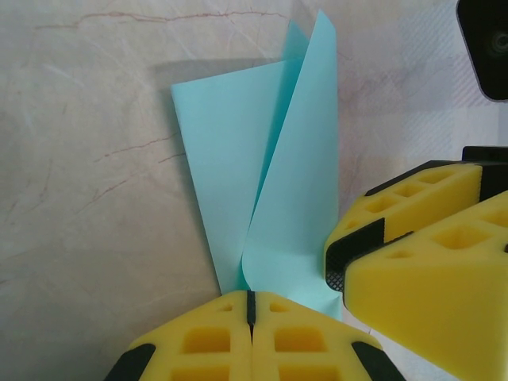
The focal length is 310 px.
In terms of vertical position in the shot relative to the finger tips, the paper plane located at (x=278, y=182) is further up.
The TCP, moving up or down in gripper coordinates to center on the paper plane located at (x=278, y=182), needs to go 1.2 inches up.
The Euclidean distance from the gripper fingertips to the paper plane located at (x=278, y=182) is 1.6 inches.
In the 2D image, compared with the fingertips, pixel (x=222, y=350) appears lower.
